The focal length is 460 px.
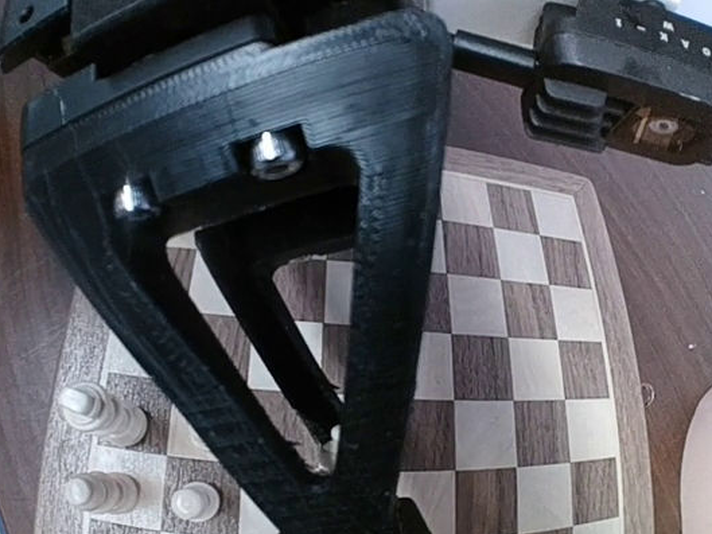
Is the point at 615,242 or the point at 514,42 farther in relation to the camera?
the point at 615,242

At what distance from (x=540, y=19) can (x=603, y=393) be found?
0.622ft

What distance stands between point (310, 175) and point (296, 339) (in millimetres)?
63

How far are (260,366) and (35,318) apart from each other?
124 mm

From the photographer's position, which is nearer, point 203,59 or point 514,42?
point 203,59

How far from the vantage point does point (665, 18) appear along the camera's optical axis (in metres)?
0.066

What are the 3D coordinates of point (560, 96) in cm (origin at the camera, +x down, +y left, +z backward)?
(-3.2, -3.9, -7.6)

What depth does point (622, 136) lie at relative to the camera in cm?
9.2

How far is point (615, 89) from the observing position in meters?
0.073

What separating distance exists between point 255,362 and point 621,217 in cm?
27.5

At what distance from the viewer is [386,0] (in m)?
0.064

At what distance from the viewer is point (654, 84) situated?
0.219ft

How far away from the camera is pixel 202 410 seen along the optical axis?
63 mm

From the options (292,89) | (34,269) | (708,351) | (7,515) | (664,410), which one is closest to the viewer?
(292,89)

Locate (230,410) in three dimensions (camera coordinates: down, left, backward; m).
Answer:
(0.021, 0.018, -0.063)

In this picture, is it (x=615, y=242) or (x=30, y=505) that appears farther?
(x=615, y=242)

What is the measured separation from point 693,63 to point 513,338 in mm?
160

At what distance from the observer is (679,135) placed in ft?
0.277

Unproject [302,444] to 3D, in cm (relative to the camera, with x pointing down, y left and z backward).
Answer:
(6.9, 2.1, -16.9)

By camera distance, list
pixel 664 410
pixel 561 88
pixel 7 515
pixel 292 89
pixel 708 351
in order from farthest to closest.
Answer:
pixel 708 351 → pixel 664 410 → pixel 7 515 → pixel 561 88 → pixel 292 89

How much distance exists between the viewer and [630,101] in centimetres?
7.5

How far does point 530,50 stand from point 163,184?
0.248 ft

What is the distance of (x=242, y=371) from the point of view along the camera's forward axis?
17.8cm
